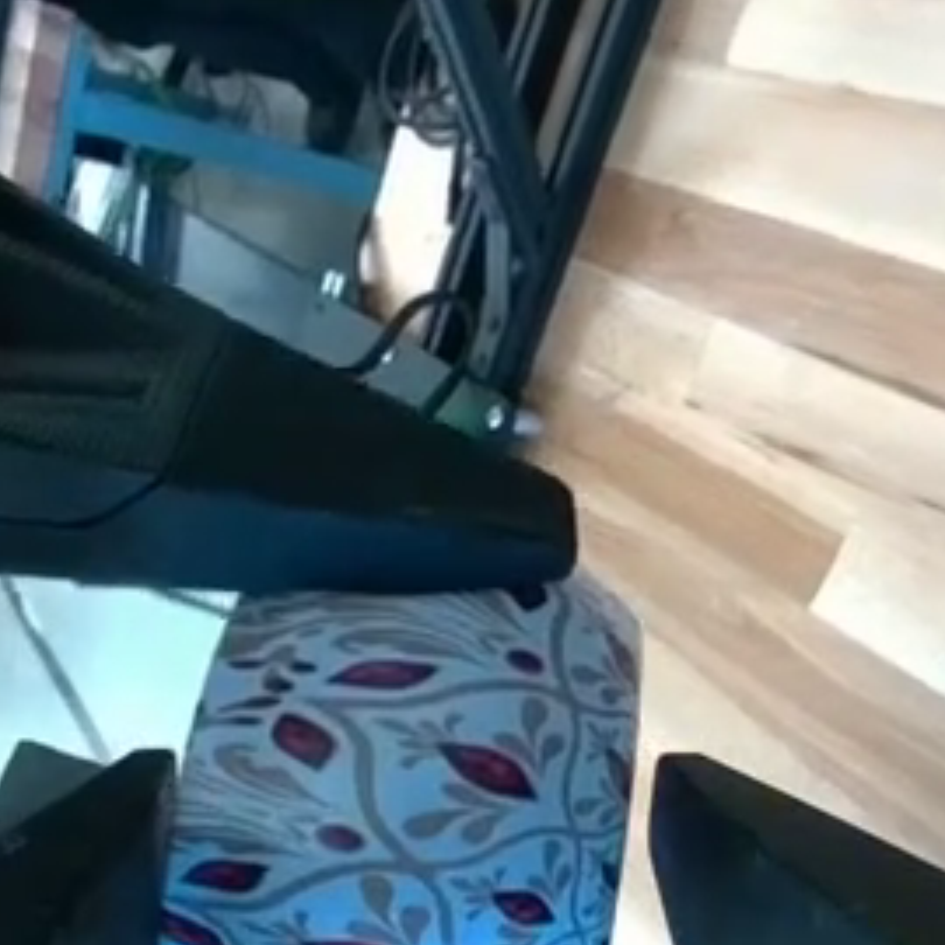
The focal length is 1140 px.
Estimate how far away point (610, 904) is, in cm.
9.5
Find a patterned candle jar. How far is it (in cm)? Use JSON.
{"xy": [400, 817], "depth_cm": 9.0}
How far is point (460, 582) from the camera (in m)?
0.102
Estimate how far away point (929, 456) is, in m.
0.411
